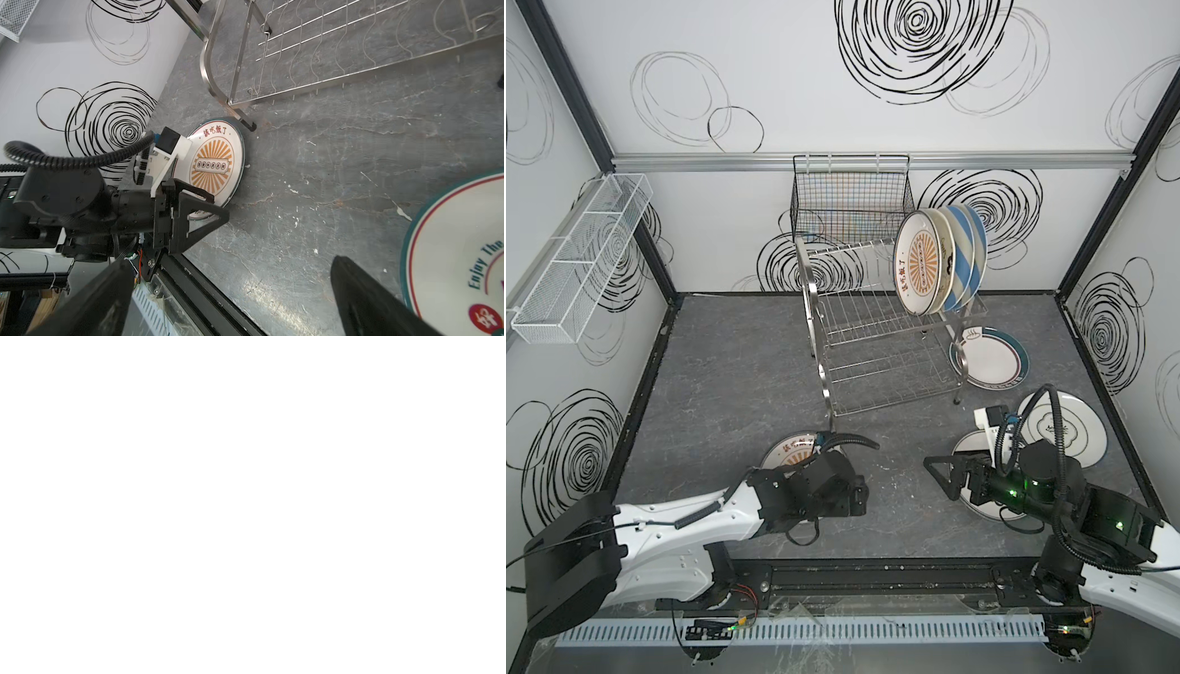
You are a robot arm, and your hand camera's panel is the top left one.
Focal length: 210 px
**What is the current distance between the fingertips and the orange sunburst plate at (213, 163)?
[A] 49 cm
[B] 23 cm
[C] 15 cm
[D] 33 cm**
D

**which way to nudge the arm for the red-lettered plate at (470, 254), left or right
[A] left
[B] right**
B

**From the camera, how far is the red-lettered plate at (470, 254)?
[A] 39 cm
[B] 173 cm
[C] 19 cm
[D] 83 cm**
C

